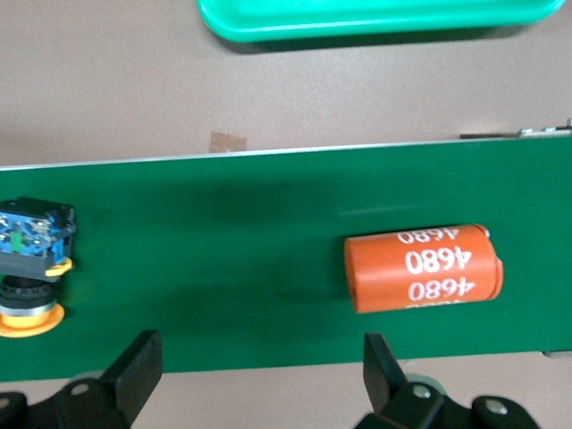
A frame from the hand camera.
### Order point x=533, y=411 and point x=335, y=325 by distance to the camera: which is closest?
Point x=335, y=325

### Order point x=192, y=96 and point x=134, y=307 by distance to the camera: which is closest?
Point x=134, y=307

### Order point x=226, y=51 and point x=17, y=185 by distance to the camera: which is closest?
Point x=17, y=185

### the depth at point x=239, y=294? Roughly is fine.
Roughly 23 cm

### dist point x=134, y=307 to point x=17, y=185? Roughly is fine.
Roughly 10 cm

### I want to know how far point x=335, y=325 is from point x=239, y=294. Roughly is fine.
Roughly 7 cm

